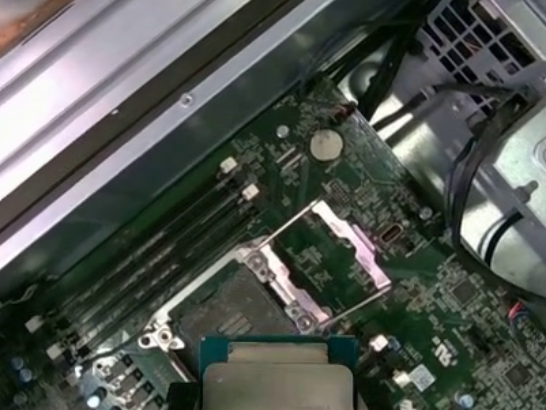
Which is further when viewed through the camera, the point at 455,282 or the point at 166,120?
the point at 455,282

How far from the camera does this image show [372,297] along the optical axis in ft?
0.99

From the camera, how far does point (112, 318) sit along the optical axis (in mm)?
325

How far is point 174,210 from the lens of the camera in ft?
1.08

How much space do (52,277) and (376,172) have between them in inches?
8.21

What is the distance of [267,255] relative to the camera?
320mm

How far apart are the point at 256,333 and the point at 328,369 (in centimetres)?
17.7

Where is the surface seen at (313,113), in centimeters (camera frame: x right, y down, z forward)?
(2.5, -5.7, 33.7)

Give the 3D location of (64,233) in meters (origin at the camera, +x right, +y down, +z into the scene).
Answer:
(-0.102, 0.014, 0.260)

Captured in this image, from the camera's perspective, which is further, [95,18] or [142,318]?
[95,18]

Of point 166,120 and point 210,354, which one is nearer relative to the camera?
point 210,354

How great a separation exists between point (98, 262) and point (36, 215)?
152 mm

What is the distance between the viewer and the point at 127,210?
0.31 metres

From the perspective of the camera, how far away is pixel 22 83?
1.157 feet

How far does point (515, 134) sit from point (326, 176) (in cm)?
11.4

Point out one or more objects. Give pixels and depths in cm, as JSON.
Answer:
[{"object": "cpu cover", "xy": [338, 255], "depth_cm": 33.3}]

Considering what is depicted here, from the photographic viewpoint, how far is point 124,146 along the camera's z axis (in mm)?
182

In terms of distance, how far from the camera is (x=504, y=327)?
0.34m
